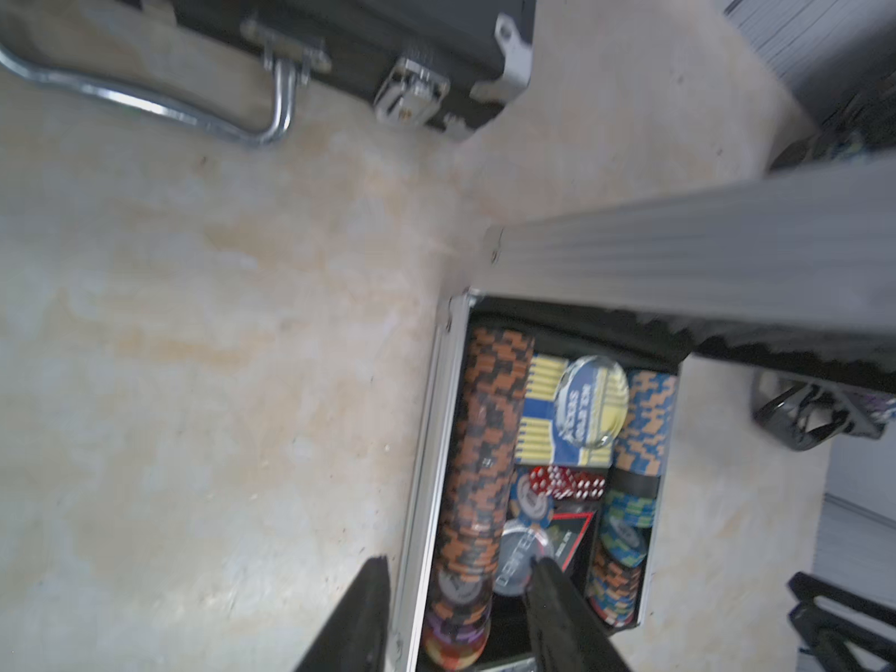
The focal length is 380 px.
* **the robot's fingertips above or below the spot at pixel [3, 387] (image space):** below
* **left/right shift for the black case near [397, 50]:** 0.7 inches left
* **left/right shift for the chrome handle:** 5.0 inches left
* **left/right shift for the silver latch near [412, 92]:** 0.5 inches left
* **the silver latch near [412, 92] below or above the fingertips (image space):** above
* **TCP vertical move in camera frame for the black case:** up
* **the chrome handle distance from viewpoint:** 5.9 inches
